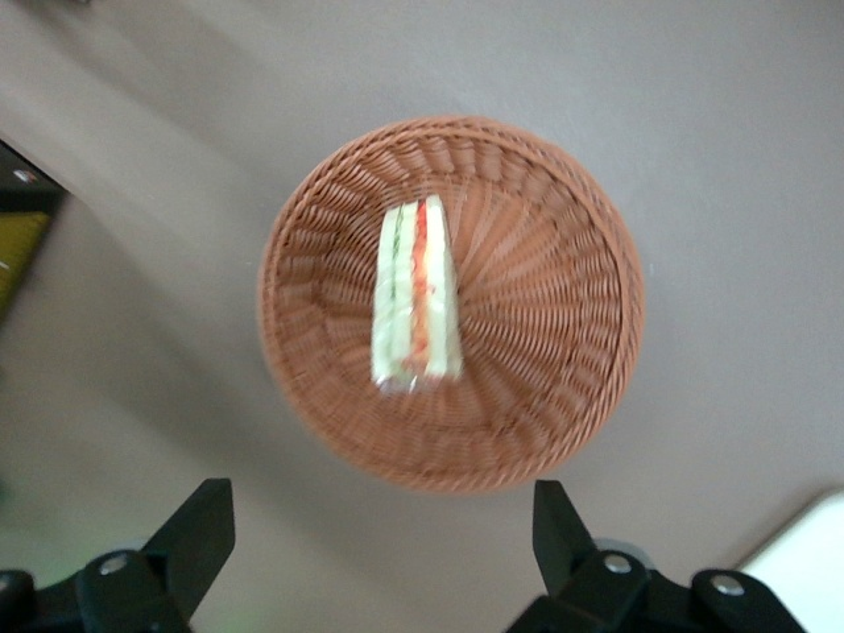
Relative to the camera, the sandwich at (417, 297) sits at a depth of 13.6 in.
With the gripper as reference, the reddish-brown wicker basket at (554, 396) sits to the right.
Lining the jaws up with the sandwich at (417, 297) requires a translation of 0.3 in right and 1.5 in up.
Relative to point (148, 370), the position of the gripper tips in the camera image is lower.
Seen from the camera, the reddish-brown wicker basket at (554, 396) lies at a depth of 16.5 in.
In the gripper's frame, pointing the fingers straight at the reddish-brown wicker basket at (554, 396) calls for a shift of 4.7 in right and 2.0 in down.
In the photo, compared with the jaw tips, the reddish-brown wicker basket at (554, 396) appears higher.
